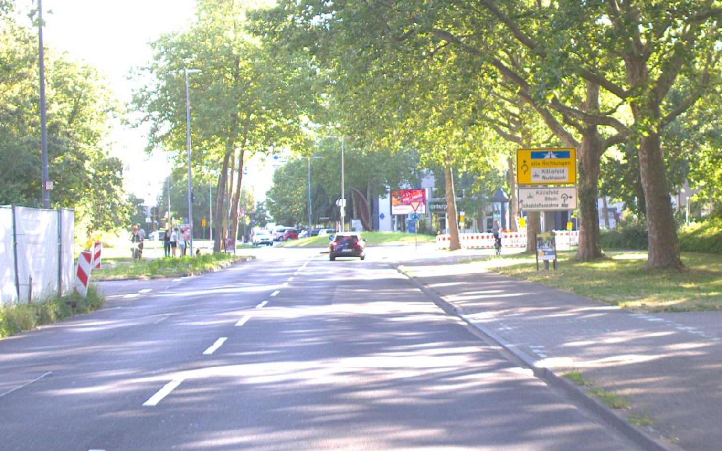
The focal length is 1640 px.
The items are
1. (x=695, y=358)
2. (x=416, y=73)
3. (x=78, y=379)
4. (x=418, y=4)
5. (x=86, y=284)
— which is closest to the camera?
(x=78, y=379)

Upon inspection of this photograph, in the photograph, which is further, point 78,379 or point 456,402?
point 78,379

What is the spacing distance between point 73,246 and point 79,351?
8.58 meters

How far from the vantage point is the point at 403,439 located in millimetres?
13057

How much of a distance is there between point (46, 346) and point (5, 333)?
80cm

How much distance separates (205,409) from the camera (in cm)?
1548

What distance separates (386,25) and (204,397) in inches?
1150

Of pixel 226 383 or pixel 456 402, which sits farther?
pixel 226 383

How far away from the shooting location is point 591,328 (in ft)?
87.8

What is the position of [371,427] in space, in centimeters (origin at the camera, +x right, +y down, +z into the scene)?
(9, 171, 1389)

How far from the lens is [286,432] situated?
13601mm

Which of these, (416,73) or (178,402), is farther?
(416,73)

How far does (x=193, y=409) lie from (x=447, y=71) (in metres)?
38.9

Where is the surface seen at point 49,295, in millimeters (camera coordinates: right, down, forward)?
(-5762, 1280, 30365)

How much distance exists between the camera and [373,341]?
24484mm

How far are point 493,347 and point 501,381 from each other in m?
5.41

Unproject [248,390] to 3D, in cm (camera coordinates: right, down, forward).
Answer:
(-119, 173, 1727)

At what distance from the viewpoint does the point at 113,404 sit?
52.9 ft

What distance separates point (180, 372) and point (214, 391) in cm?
237

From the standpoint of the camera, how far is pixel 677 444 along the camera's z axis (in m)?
12.3

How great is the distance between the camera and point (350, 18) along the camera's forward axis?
4693 centimetres

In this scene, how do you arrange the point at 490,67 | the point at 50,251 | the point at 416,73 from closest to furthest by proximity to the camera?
the point at 50,251, the point at 490,67, the point at 416,73

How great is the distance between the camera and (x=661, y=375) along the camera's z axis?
17.8 m
